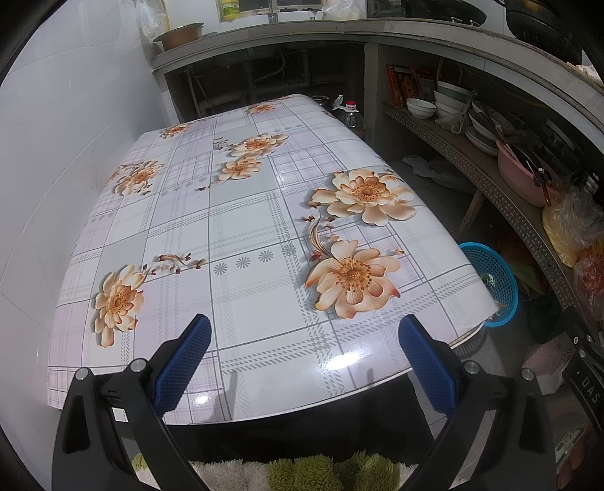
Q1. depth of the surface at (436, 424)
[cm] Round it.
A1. 44 cm or so.

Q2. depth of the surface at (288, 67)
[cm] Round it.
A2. 107 cm or so.

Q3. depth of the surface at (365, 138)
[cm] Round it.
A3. 105 cm or so.

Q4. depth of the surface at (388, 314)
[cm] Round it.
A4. 19 cm or so.

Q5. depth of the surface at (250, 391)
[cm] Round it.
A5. 16 cm or so.

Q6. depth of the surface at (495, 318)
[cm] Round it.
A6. 45 cm or so.

